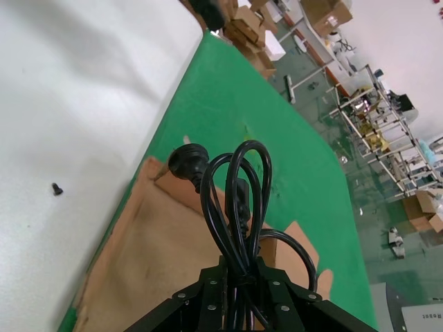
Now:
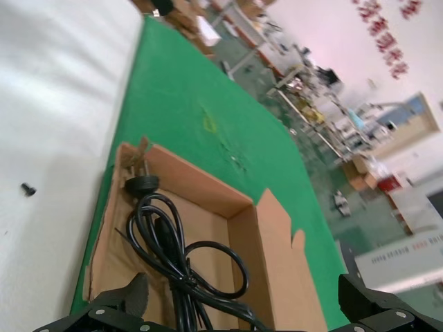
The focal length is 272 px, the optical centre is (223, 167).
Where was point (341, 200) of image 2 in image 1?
[396, 239]
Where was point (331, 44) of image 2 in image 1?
[409, 68]
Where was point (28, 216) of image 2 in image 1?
[51, 214]
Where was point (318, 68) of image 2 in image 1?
[390, 92]
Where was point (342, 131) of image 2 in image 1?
[410, 163]
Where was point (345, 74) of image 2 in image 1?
[421, 102]
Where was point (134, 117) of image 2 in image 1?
[171, 130]
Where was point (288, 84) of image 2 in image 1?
[354, 106]
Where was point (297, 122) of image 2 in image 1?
[359, 146]
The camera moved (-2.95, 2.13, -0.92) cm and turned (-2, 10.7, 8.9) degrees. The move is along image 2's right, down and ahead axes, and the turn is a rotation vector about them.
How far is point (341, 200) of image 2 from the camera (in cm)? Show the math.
In image 1: (396, 239)
Lens distortion: small
Corrected for the turn = (396, 239) rotated by (2, -10.7, -8.9) degrees = (338, 202)
Shift in x = 338 - 341 = -3 px, too small to triangulate
Depth ≈ 379.6 cm
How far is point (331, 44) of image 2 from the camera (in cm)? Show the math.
In image 1: (409, 68)
Lens distortion: small
Corrected for the turn = (409, 68) rotated by (2, -10.7, -8.9) degrees = (328, 45)
Shift in x = 328 - 331 = -3 px, too small to triangulate
Depth ≈ 458.4 cm
